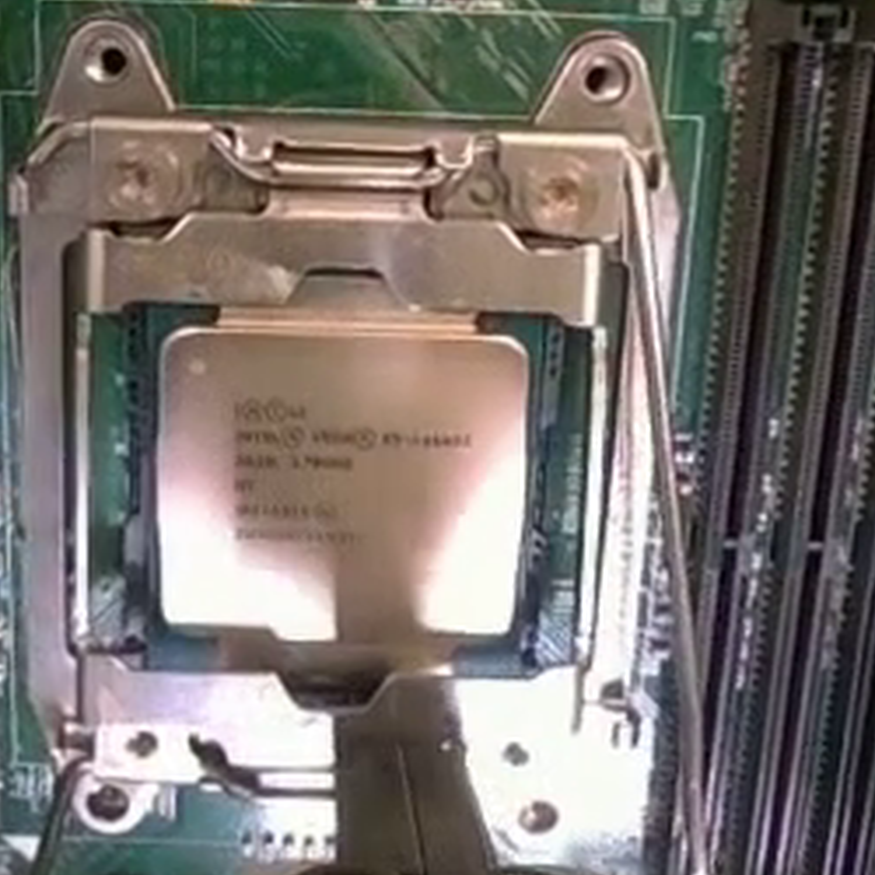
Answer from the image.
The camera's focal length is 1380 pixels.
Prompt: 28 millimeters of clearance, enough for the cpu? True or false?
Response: false

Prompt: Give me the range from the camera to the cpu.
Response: 160 millimeters

